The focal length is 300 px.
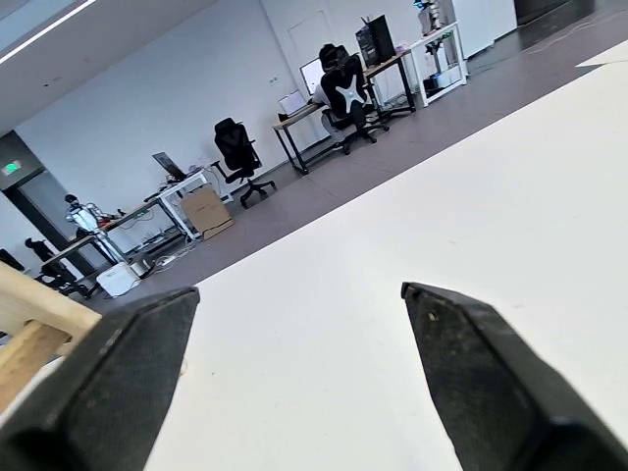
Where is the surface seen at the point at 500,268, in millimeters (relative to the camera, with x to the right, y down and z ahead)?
(128, 4, 198)

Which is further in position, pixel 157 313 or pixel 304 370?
pixel 304 370

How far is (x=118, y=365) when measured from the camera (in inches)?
2.37

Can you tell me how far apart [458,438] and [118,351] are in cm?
7.9

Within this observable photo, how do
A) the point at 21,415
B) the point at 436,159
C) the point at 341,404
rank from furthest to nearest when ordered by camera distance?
the point at 436,159 > the point at 341,404 > the point at 21,415

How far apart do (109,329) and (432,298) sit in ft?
0.259

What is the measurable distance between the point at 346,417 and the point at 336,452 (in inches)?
0.70

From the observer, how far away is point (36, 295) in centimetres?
19.7

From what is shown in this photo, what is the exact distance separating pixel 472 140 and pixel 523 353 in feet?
1.281

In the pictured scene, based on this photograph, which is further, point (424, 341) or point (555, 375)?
point (424, 341)

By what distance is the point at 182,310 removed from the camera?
8.8 cm

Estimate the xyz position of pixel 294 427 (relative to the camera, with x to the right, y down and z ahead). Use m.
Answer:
(-0.008, 0.095, 0.172)

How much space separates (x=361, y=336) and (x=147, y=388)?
15.3 cm

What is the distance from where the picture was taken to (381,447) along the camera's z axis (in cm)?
13.9

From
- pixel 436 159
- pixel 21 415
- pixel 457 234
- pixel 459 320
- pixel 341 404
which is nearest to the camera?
pixel 21 415

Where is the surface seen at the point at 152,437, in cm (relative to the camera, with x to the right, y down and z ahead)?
(-3.6, 4.0, 6.9)

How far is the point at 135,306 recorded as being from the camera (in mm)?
74

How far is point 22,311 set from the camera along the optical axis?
0.197 metres

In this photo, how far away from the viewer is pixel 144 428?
0.217ft

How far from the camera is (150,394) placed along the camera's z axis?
0.227 ft

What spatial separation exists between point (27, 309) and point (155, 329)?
7.61 inches

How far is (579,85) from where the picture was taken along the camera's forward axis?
0.354m
